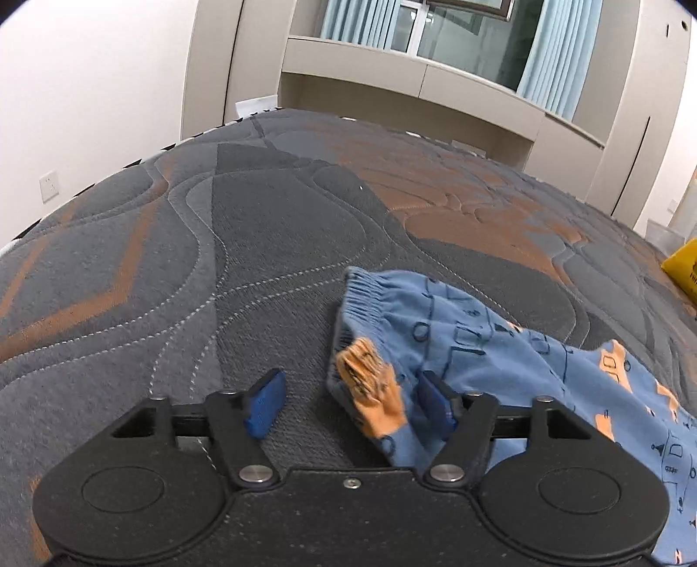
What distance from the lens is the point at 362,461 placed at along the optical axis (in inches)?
5.57

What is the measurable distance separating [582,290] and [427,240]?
235 mm

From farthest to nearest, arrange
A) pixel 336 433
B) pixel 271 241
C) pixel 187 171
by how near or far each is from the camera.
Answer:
pixel 187 171
pixel 271 241
pixel 336 433

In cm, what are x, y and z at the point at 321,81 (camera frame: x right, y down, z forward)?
(-20.6, -128.1, 159.2)

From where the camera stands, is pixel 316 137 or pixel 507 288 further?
pixel 316 137

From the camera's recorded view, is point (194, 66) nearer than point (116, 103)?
No

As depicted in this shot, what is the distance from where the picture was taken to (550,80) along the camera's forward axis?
1468 millimetres

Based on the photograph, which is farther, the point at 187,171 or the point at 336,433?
the point at 187,171

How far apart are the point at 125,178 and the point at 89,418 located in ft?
1.150

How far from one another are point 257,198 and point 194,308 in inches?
7.33

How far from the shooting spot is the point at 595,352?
0.225m

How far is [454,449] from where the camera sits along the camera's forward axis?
0.071m

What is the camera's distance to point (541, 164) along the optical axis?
1462 mm

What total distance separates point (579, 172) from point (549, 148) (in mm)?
248

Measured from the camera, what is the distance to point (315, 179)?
42.0 centimetres

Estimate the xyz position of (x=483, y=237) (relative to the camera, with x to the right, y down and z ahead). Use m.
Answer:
(0.166, -0.083, 0.403)

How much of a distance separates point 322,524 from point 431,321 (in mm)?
128

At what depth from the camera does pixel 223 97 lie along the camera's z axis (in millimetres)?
1341

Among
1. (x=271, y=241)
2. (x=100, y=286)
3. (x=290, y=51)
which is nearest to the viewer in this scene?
(x=100, y=286)

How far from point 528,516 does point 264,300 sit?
0.197 m

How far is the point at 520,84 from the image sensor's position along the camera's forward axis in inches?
59.98

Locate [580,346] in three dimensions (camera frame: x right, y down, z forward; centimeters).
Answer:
(21.9, 4.4, 26.4)

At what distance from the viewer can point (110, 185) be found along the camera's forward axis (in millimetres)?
305
